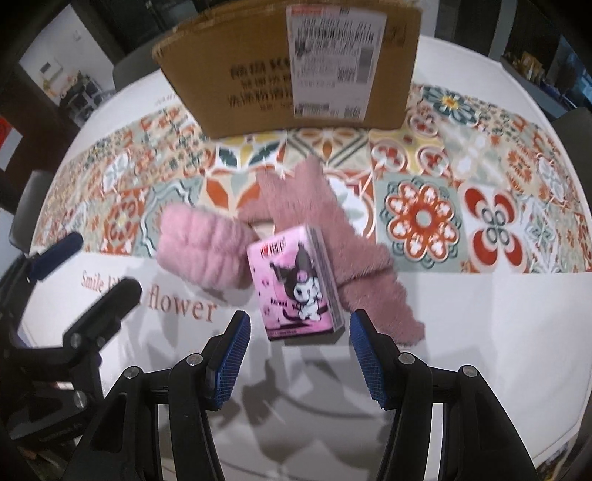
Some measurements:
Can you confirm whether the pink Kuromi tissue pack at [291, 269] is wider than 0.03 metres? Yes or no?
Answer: Yes.
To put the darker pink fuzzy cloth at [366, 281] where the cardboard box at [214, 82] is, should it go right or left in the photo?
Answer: left
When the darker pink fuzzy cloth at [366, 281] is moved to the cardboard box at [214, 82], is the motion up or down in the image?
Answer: up
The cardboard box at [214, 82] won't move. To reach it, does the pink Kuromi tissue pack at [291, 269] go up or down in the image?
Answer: up
